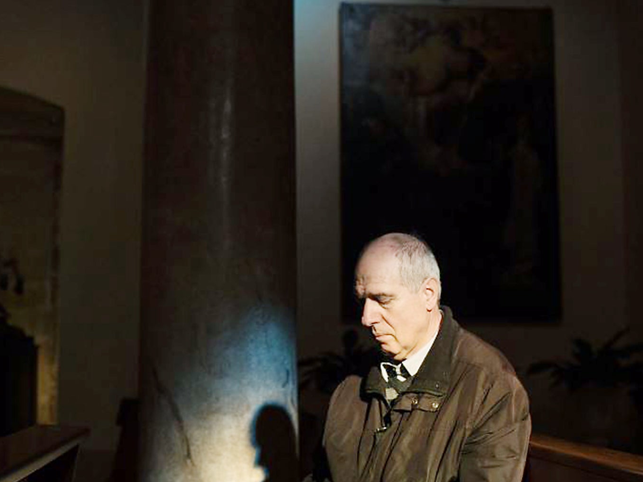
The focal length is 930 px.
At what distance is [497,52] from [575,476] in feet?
27.1

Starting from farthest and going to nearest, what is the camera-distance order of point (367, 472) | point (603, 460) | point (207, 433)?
point (207, 433), point (367, 472), point (603, 460)

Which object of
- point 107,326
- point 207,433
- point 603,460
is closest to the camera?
point 603,460

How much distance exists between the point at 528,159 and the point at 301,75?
2.46m

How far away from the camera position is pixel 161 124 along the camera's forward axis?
3.68m

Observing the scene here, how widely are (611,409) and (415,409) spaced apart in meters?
7.23

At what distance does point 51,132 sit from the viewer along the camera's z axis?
10.8 meters

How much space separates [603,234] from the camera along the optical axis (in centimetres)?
974

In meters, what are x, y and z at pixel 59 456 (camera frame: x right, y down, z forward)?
(-0.86, 0.71, 3.00)

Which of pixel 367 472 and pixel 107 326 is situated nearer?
pixel 367 472

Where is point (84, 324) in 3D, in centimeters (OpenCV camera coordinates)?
(-238, 84, 924)

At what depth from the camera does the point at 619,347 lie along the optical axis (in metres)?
9.32

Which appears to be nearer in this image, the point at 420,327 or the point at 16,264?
the point at 420,327

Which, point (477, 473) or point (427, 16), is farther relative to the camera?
point (427, 16)

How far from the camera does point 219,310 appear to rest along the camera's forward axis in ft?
11.5

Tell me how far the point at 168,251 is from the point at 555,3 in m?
7.61

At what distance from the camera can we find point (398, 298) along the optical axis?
8.02 feet

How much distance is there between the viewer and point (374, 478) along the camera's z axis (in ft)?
7.65

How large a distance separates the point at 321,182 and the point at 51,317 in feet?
11.9

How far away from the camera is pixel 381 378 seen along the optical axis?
2.49 metres

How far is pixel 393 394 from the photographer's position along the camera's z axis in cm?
245

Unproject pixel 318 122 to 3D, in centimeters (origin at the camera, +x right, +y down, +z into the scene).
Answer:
(-3, -120, 949)

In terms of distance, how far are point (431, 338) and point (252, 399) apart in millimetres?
1188
